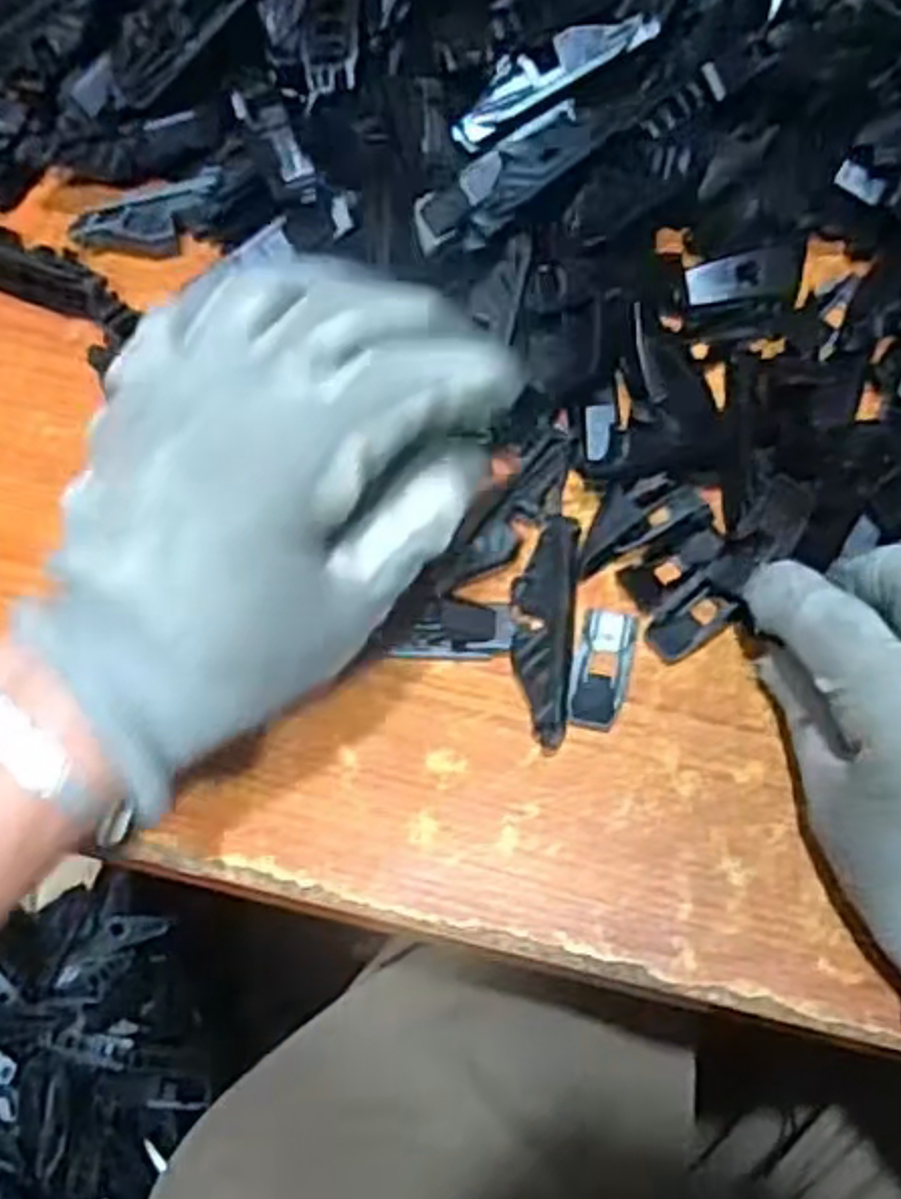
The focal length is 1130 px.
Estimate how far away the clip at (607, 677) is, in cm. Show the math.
Endpoints: (614, 611), (587, 730)
Physical span ≈ 4.1 cm
Span in the image = sqrt((614 - 587)^2 + (730 - 611)^2) = 122 px
Distance from the camera = focal length * physical span / span in the image = 1130 * 4.1 / 122 = 38.0 cm
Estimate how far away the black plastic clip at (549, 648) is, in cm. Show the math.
Endpoints: (555, 514), (541, 749)
Physical span ≈ 7.8 cm
Span in the image = sqrt((555 - 541)^2 + (749 - 514)^2) = 235 px
Distance from the camera = focal length * physical span / span in the image = 1130 * 7.8 / 235 = 37.5 cm
